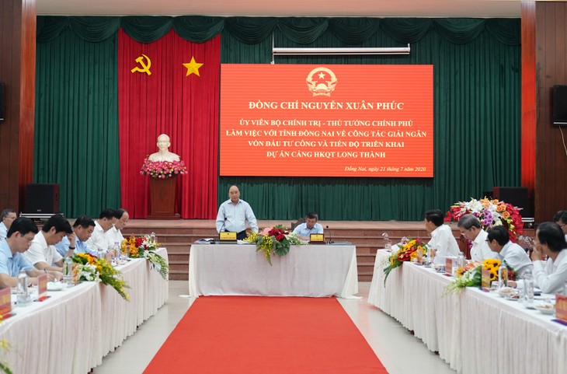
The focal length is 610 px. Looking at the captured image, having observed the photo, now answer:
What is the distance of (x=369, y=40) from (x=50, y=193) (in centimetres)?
724

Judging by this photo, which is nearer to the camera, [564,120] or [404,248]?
[404,248]

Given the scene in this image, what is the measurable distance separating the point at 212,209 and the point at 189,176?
875 millimetres

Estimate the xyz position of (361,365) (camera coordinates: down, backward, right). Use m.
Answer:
(1.36, -4.66, 0.59)

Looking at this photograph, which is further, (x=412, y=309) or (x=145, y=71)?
(x=145, y=71)

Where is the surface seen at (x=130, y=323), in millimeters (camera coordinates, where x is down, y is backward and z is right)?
(1259, -5664, -1414)

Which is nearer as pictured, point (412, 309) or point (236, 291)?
point (412, 309)

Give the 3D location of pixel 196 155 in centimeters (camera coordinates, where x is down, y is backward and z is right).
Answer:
(-68, -1315, -186)

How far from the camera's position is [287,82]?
12938 millimetres

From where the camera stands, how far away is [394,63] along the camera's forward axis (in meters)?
13.1

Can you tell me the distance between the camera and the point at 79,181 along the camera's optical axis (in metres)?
13.1

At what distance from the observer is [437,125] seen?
13.1m

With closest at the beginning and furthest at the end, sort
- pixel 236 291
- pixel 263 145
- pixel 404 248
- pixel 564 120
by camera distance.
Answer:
pixel 404 248 < pixel 236 291 < pixel 564 120 < pixel 263 145

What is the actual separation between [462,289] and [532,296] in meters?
0.82

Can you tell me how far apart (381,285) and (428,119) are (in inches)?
260

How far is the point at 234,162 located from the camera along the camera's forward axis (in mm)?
12914

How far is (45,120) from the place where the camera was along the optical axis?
1311 cm

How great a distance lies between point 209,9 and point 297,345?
9.05m

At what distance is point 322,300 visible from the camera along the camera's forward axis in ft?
25.4

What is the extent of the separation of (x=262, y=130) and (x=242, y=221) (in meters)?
4.43

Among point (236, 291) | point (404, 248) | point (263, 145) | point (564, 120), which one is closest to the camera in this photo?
point (404, 248)

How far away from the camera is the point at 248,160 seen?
42.3ft

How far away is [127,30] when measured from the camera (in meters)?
13.0
